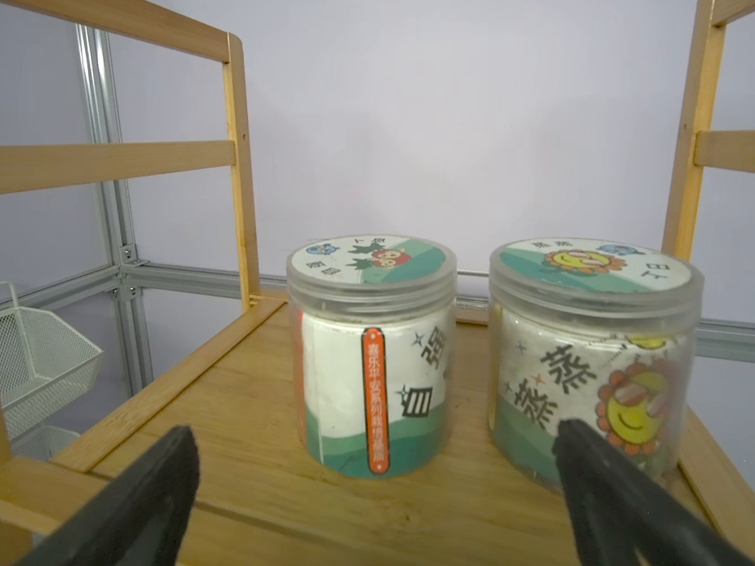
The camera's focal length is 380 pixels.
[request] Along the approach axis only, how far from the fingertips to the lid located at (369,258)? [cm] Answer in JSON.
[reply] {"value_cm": 9.6}
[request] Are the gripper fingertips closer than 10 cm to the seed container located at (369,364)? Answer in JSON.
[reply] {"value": true}
